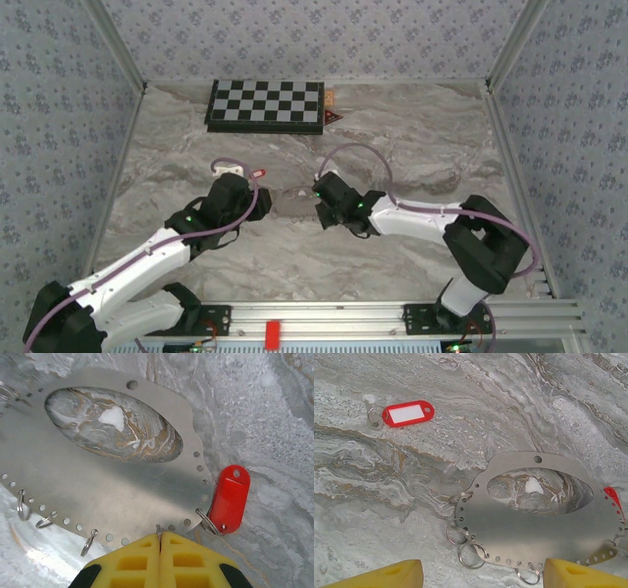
**Question:** Let me know the depth of the table at <334, 519>. Report lengths in centimeters. Just the number.
**Answer:** 18.7

**Question:** Give me the range from the camera to the spot at pixel <372, 475>. Report lengths in centimeters. Just the number.
**Answer:** 20.5

**Question:** Which is farther out, the spot at pixel <317, 386> or the spot at pixel <539, 454>?
**Answer:** spot at pixel <539, 454>

**Question:** Could you work out the distance between the table at <334, 519> and the spot at pixel <372, 475> in centimeters? Just the number.
**Answer:** 4.4

**Question:** Need to know the nearer one: the spot at pixel <583, 512> or the spot at pixel <423, 533>.
**Answer:** spot at pixel <423, 533>

**Question:** How far away from the viewer does the spot at pixel <320, 377> sit in centimeters? Just the number.
**Answer:** 21.9

**Question:** What depth does the camera see the spot at pixel <492, 573> at in centimeters? Just the number.
**Answer:** 20.9

